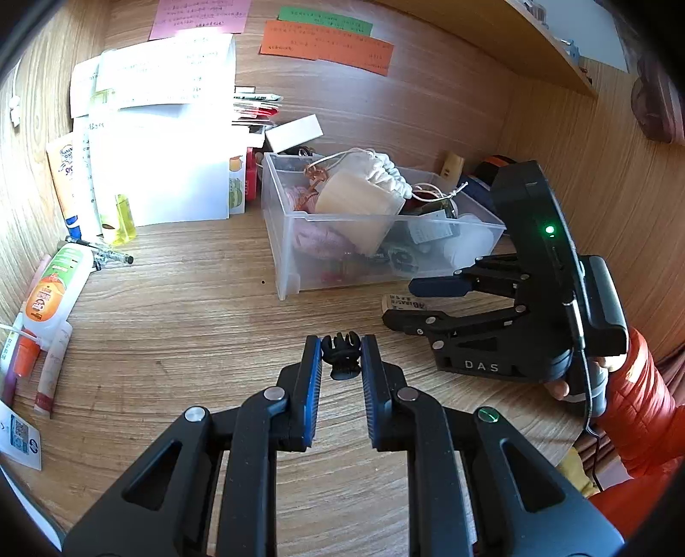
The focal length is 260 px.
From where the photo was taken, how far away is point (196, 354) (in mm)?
157

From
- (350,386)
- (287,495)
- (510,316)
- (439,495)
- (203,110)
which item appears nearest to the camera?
(439,495)

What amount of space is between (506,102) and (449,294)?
540 millimetres

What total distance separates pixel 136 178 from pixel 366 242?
26.7 cm

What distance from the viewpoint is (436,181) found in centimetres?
36.7

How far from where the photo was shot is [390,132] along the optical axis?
0.417 m

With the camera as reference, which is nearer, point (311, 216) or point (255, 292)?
point (311, 216)

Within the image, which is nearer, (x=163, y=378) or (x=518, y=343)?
(x=518, y=343)

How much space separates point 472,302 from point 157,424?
0.300 m

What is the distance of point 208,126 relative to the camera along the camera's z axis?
21.7cm

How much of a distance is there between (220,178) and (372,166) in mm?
172

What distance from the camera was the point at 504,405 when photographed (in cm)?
16.5

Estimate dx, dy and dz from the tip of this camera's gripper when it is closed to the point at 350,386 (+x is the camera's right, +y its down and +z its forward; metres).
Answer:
(0.005, 0.037, 0.035)

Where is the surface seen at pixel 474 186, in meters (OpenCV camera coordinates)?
(0.256, -0.178, 0.445)

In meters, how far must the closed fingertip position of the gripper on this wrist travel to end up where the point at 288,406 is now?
0.057

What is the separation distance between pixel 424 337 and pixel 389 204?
11.6 centimetres

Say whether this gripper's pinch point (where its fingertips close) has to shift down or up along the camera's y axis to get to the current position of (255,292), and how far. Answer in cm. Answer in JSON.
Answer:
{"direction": "up", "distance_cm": 2.3}

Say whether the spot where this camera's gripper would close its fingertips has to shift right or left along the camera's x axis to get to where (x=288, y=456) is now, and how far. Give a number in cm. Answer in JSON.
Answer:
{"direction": "left", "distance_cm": 3.0}

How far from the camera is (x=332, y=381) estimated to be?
16.6 centimetres

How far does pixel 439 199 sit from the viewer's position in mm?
262

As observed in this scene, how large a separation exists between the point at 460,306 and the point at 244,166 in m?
0.289

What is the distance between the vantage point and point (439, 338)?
6.13 inches

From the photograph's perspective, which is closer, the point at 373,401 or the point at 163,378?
the point at 373,401

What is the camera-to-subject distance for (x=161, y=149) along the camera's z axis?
0.693 feet

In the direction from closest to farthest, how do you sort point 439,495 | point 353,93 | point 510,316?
point 439,495
point 510,316
point 353,93

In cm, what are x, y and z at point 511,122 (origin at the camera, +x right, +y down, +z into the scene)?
(38.5, -35.5, 43.0)

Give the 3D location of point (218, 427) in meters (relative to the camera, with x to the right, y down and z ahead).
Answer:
(-0.040, 0.047, 0.067)
